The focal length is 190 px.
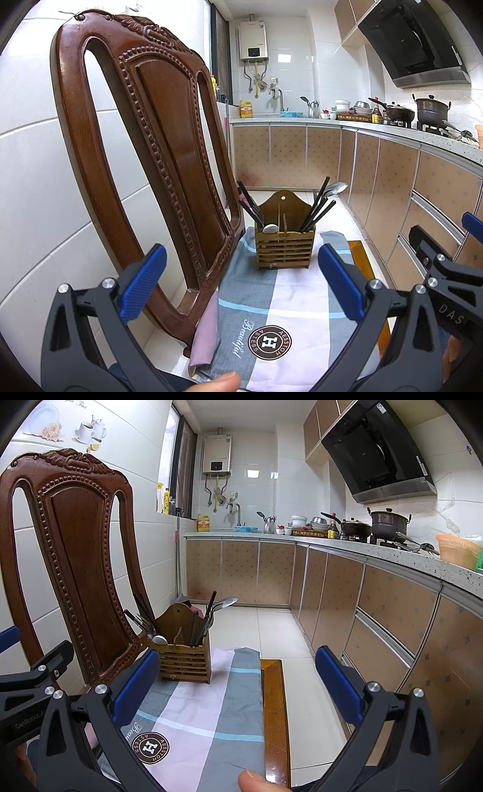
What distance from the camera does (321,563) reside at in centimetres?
115.9

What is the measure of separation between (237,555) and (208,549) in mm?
308

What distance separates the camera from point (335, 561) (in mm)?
948

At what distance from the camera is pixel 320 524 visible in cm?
160.6

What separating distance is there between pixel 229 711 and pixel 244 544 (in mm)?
1698

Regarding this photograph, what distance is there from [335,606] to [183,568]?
1.478 meters

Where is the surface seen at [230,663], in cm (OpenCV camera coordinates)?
(-2.5, 19.5, 51.6)

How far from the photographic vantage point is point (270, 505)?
218.9 centimetres

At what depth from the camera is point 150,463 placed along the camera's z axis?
0.918 metres

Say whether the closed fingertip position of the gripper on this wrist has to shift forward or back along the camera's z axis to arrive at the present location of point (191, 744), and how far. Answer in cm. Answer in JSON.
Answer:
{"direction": "forward", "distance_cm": 13.9}

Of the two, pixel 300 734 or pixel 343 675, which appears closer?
pixel 343 675

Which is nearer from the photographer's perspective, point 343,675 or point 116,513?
point 343,675

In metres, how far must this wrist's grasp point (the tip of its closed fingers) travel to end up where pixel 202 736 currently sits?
0.302

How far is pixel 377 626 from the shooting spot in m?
0.552

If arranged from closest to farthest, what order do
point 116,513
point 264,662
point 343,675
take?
point 343,675, point 264,662, point 116,513

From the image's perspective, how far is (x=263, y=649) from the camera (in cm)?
133.5

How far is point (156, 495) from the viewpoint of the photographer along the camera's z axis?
3.667ft

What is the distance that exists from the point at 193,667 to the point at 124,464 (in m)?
1.054

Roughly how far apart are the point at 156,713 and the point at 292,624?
1.542 metres

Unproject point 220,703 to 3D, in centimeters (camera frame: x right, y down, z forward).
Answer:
(-4.4, 25.0, 38.0)

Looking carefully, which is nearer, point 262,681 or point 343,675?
point 343,675

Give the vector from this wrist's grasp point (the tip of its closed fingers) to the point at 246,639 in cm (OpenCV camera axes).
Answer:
(5.6, 30.8, 133.5)

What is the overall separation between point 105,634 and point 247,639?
3.938 feet

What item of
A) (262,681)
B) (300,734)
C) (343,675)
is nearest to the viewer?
(343,675)

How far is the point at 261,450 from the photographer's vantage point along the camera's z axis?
1.927m

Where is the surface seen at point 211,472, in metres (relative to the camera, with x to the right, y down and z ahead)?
(-0.348, -1.586, 1.981)

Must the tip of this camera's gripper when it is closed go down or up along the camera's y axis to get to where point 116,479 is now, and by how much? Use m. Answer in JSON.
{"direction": "up", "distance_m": 0.372}
